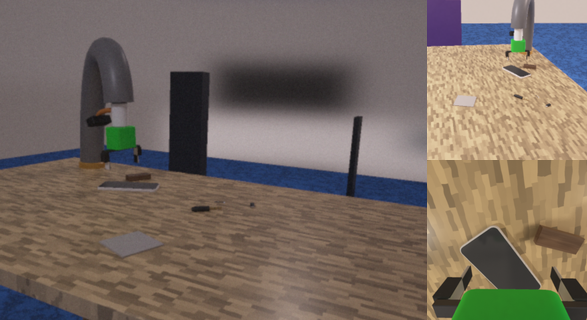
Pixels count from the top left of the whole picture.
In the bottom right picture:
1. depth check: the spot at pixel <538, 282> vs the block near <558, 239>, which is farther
the spot at pixel <538, 282>
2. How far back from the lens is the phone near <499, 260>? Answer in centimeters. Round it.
18 centimeters
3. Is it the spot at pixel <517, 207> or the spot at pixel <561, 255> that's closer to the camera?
the spot at pixel <517, 207>
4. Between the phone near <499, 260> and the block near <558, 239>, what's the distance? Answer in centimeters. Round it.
10 centimeters
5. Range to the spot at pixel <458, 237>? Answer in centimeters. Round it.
17 centimeters
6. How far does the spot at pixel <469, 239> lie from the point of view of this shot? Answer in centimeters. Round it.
17 centimeters
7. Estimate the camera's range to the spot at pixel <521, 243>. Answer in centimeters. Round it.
18 centimeters
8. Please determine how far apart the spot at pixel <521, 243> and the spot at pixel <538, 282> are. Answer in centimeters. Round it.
9 centimeters
